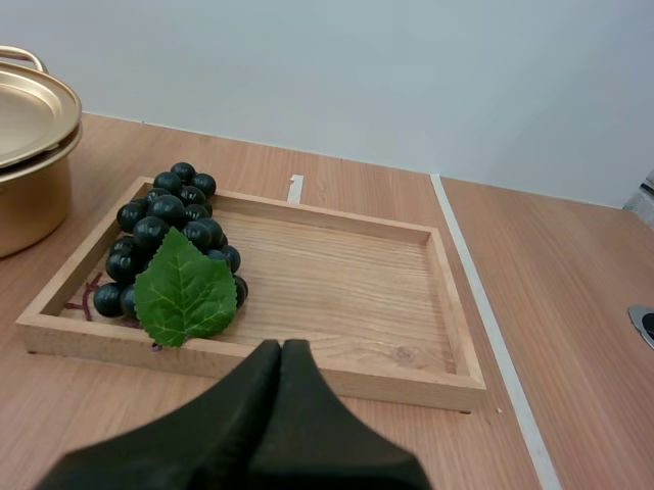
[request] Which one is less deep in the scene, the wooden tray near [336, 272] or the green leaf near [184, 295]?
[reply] The green leaf.
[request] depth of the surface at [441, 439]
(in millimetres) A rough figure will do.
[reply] Roughly 227 millimeters.
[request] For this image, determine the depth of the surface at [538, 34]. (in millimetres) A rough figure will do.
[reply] Roughly 390 millimeters.
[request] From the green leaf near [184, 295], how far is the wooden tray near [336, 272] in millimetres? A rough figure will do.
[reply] Roughly 127 millimeters.
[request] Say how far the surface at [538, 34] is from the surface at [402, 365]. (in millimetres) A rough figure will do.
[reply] Roughly 358 millimeters.
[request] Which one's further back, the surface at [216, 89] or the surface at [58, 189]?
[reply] The surface at [216, 89].
